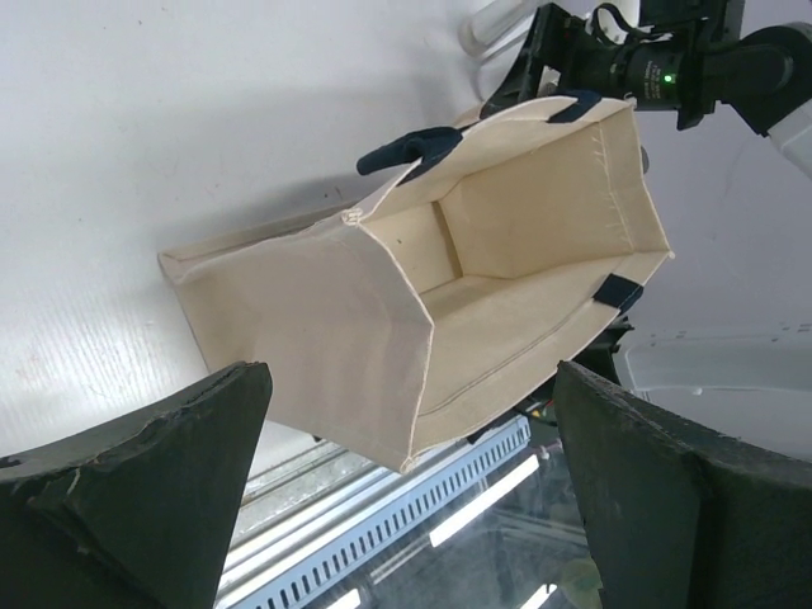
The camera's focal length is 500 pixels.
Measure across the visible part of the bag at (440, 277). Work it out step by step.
Physical size ≈ 16.9 cm
Edge pixels: (379, 151), (504, 410)
Size in pixels = sqrt((504 - 379)^2 + (410 - 151)^2) = 288 px
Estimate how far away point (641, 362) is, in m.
0.53
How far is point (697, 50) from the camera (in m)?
0.38
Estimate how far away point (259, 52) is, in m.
0.48
